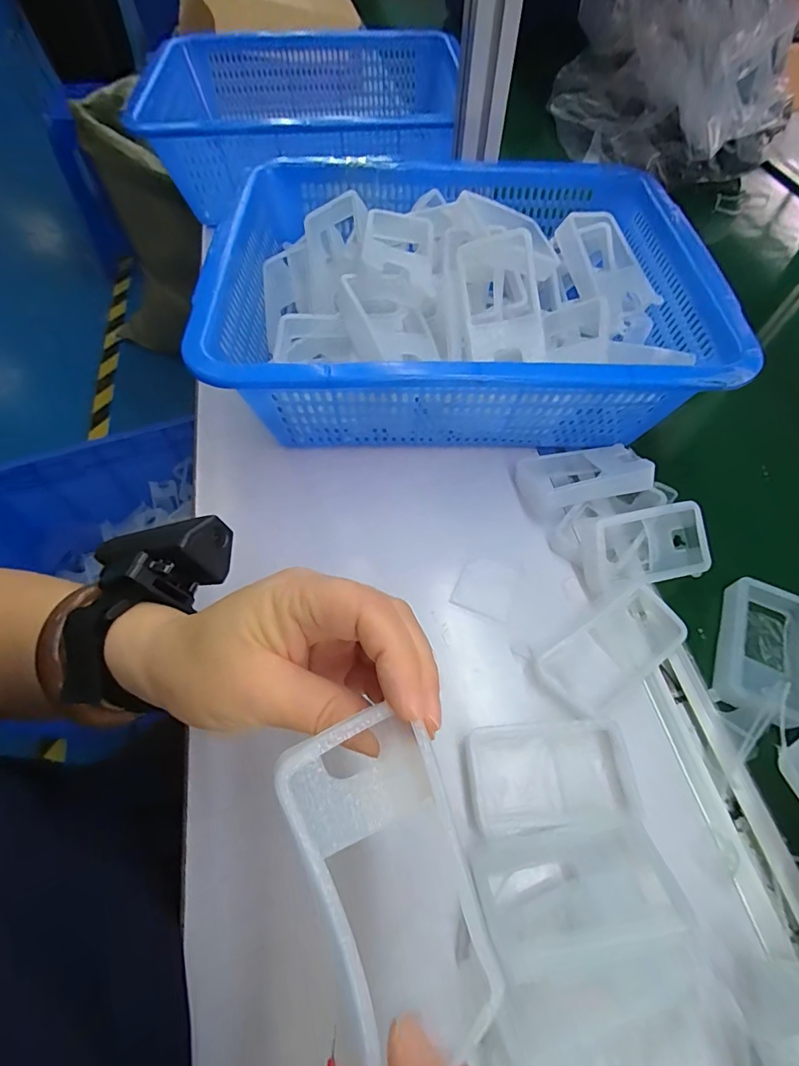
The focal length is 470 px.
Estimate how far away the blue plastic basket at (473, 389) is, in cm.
40.7
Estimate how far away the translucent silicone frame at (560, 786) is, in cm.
27.6
